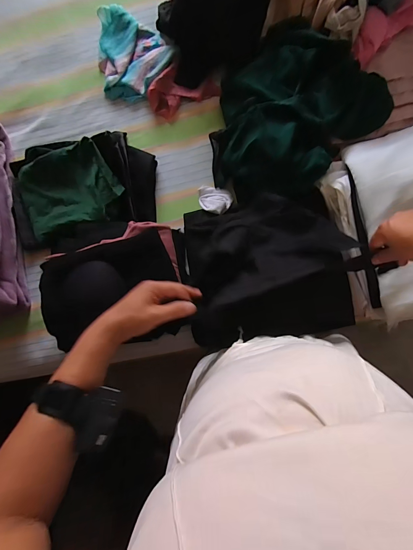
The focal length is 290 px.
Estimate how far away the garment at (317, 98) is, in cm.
64.0
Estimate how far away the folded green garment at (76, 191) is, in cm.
73.7
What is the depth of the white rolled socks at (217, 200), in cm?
70.2
